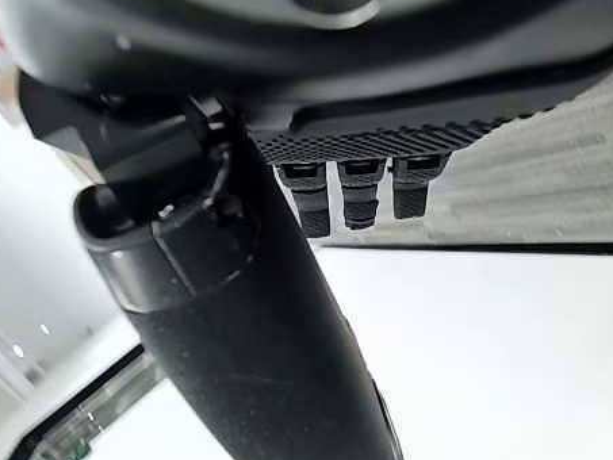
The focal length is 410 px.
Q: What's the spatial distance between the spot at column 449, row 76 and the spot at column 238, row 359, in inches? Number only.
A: 1.9
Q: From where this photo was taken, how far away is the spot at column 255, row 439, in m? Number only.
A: 0.068
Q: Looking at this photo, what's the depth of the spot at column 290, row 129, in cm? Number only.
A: 6.8
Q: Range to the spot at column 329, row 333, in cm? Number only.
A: 6.9
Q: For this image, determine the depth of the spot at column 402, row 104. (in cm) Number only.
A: 6.3
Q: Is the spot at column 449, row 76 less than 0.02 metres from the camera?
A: No.
